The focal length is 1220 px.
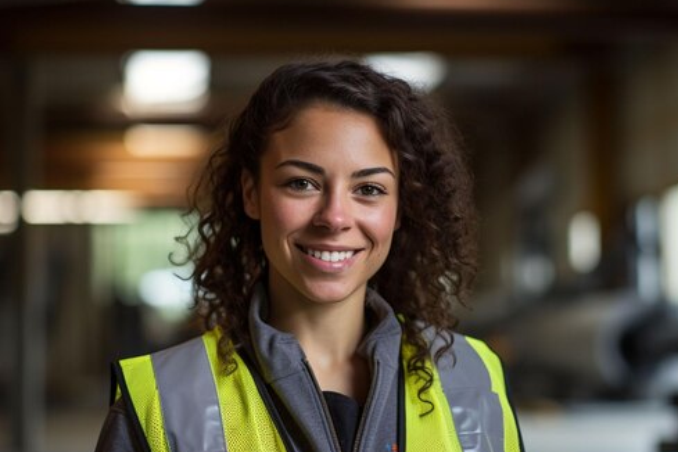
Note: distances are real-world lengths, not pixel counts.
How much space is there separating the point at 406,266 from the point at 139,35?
1227 centimetres

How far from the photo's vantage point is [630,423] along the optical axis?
45.1ft

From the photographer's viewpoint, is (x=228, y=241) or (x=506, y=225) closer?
(x=228, y=241)

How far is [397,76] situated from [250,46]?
45.6 feet

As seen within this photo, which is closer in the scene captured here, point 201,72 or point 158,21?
point 158,21

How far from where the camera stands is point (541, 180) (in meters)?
24.3

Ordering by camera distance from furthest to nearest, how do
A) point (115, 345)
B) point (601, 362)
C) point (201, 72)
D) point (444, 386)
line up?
point (115, 345) → point (201, 72) → point (601, 362) → point (444, 386)

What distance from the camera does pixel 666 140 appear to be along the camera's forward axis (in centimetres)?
1710

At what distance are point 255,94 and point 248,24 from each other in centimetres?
1192

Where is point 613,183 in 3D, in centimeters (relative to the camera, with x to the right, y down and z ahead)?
(434, -67, 1932)

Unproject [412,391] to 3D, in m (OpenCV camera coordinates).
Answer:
(0.11, 0.24, 1.81)

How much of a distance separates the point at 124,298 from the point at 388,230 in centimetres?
2588

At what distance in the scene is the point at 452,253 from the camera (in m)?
2.00

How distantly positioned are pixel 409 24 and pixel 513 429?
12280mm

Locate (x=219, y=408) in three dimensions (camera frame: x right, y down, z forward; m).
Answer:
(-0.17, 0.26, 1.71)

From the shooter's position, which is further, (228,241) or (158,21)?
(158,21)

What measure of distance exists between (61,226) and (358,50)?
14.5 metres

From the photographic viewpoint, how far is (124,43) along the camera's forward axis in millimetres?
14450

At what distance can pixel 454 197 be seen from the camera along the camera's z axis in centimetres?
195

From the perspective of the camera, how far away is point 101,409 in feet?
60.2

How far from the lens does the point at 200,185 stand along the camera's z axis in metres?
2.05

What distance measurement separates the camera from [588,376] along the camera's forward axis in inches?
592

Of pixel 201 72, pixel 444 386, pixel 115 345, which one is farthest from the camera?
pixel 115 345
